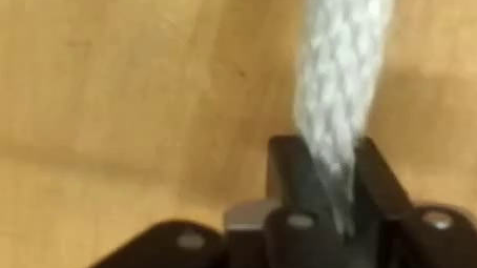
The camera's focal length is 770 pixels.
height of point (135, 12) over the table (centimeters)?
0.0 cm
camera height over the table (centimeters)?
19.9 cm
